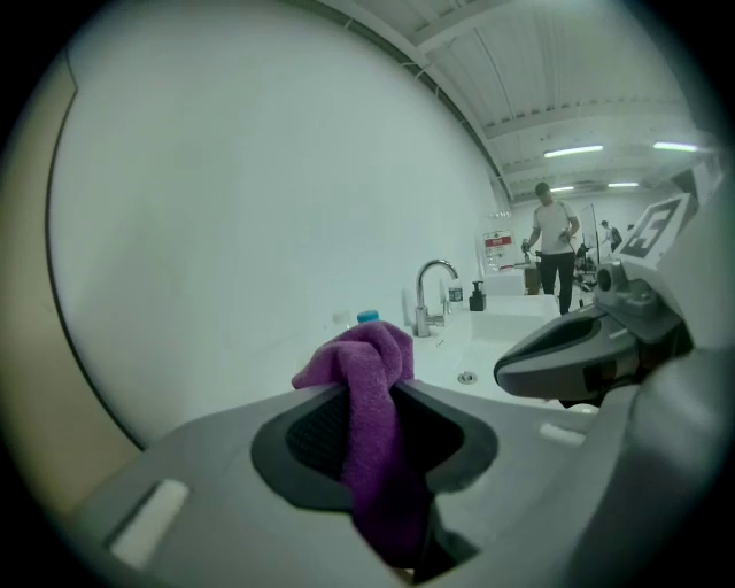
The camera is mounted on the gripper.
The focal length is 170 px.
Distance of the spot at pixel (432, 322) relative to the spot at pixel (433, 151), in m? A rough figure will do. approx 1.04 m
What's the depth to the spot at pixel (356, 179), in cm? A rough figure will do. Somewhere near 48 cm.
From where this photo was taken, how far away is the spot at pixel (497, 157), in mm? Its depth is about 2296 mm.
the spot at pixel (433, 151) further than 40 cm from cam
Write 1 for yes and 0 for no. 1
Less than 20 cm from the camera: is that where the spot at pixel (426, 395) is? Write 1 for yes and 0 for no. 1
